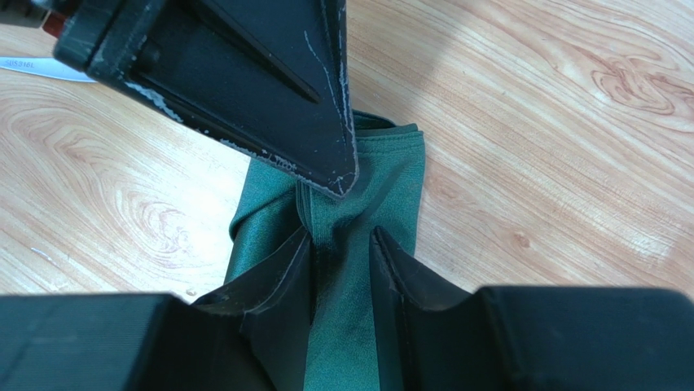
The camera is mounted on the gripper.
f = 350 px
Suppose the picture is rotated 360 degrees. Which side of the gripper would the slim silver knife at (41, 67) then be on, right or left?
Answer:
Left.
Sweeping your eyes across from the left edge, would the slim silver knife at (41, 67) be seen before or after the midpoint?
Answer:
Before.
